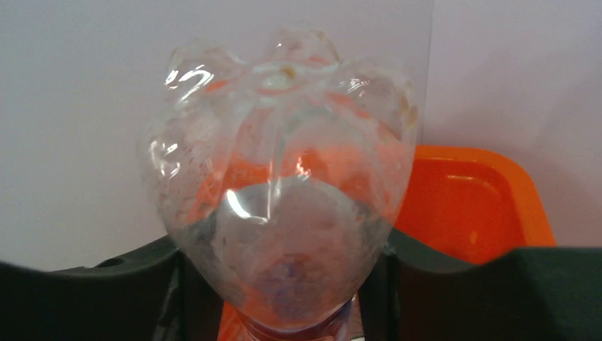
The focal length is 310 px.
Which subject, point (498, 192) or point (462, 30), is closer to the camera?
point (498, 192)

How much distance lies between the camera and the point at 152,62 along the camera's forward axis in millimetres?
273

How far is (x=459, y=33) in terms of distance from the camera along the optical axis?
316mm

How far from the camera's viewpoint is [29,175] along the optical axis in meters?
0.290

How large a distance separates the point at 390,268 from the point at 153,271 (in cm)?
5.7

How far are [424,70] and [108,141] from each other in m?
0.366

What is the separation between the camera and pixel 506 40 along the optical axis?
27.1 centimetres

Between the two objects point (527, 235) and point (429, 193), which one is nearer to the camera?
point (527, 235)

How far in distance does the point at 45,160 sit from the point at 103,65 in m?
0.111

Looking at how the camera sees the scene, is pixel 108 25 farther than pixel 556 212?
No

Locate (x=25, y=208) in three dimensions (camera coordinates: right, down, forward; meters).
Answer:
(-0.282, 0.039, 0.306)

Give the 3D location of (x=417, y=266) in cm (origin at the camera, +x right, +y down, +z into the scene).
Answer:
(2.5, 2.2, 6.9)

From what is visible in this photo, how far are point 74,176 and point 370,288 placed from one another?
1.076ft

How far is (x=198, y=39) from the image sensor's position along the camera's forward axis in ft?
0.899

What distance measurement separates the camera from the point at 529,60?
260 mm

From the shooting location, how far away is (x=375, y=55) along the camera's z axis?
1.129 ft

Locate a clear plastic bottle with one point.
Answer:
[284,177]

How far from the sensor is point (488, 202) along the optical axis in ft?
0.965
